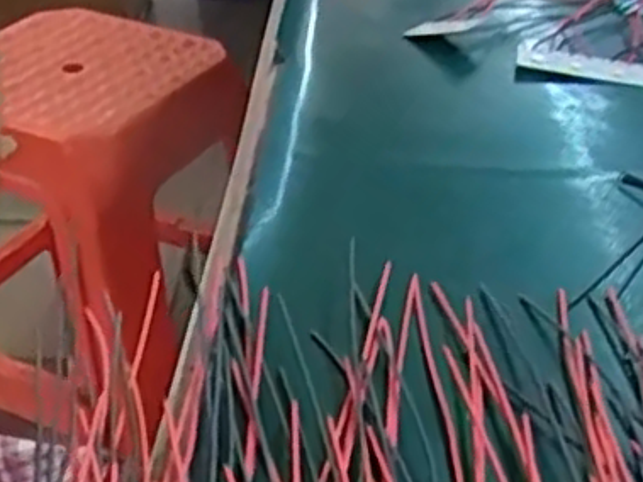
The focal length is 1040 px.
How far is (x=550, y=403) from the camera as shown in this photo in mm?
307

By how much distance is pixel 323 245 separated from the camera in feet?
1.221

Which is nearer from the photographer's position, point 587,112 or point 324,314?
point 324,314

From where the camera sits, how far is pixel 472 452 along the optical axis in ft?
0.933

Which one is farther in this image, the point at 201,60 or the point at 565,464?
the point at 201,60

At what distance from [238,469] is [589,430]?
0.100 meters

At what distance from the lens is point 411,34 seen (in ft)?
1.839

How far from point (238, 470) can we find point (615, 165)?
0.229 meters

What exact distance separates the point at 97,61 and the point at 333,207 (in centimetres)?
99.4

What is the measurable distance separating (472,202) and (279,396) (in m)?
0.141

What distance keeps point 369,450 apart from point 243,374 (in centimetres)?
4.7

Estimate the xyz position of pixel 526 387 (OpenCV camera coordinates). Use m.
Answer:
(0.062, 0.045, 0.313)

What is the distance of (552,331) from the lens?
1.098 ft

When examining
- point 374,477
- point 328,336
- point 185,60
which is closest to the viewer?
point 374,477

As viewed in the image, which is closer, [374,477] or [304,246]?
[374,477]

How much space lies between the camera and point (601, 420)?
296mm

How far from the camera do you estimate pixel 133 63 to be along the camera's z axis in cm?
131.1

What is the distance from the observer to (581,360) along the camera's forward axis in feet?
1.045

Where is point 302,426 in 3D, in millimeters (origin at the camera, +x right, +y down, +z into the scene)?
(-5, 52, 294)

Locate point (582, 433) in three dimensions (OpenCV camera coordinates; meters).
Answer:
(0.075, 0.055, 0.295)

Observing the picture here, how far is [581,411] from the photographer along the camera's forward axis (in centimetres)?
30.0

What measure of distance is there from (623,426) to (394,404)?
0.066 meters

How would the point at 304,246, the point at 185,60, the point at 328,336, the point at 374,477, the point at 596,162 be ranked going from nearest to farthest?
the point at 374,477 → the point at 328,336 → the point at 304,246 → the point at 596,162 → the point at 185,60
